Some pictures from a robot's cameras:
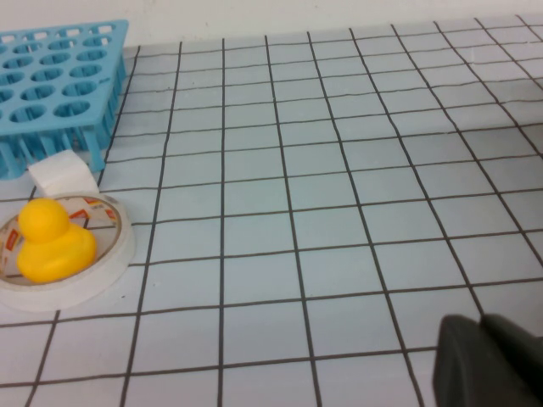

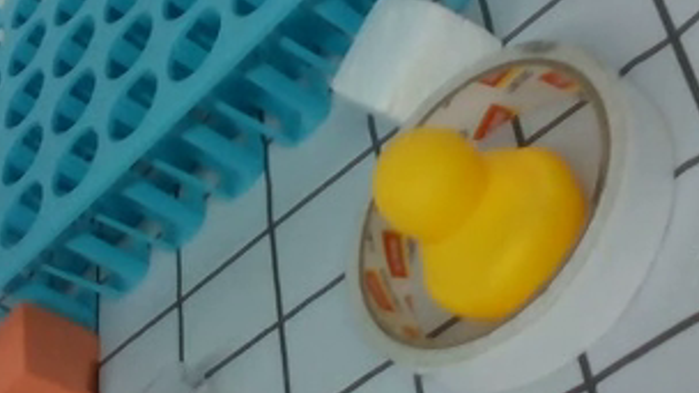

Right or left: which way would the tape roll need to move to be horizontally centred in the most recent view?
Left.
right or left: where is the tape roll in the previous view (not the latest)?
Left.
